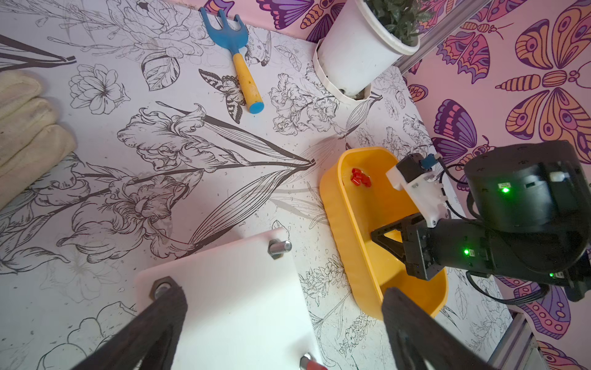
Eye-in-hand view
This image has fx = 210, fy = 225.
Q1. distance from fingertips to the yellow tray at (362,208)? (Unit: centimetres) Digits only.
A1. 32.2

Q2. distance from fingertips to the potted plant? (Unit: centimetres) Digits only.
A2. 40.8

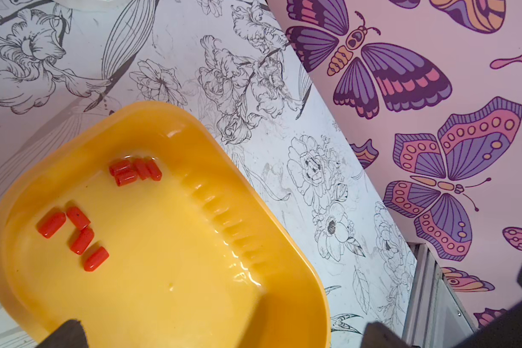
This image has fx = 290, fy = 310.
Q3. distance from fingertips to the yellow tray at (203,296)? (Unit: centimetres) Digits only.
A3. 17.3

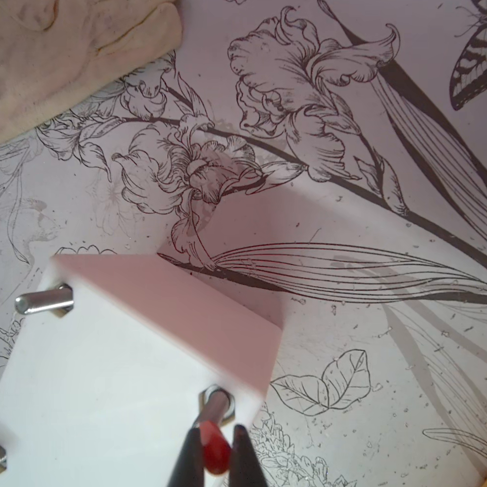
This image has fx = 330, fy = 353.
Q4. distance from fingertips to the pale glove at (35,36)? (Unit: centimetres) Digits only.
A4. 31.9

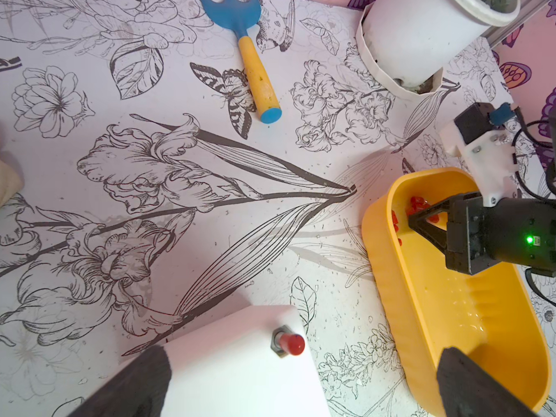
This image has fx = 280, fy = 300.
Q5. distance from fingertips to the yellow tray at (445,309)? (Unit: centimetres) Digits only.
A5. 31.6

